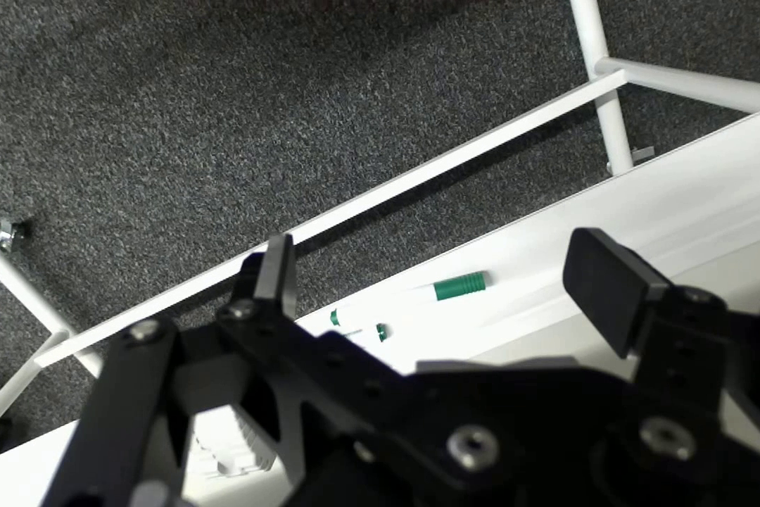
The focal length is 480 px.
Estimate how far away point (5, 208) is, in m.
1.18
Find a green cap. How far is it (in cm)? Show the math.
Position in the image: (466, 284)
Endpoints: (434, 292), (484, 279)
Apparent size = √((484 − 434)² + (292 − 279)²) = 52 px
Physical size ≈ 4.5 cm
Depth = focal length × physical size / apparent size = 480 × 4.5 / 52 = 41.5 cm
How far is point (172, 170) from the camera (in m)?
1.15
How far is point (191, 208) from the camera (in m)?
1.19
